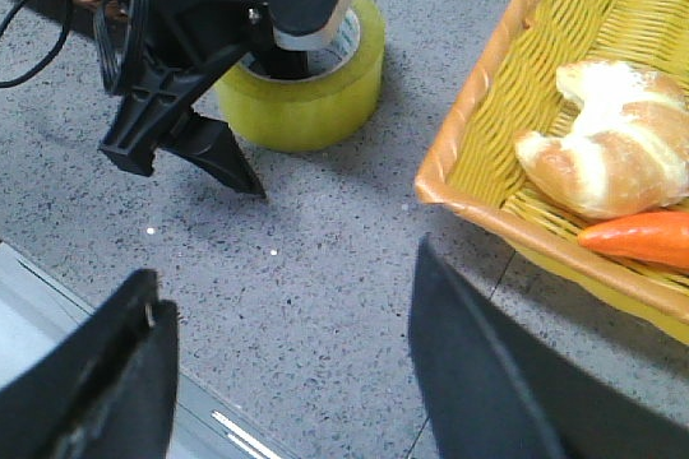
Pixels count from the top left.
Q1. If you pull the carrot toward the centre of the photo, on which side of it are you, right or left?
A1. left

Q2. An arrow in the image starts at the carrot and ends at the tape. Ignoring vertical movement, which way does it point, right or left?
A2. left

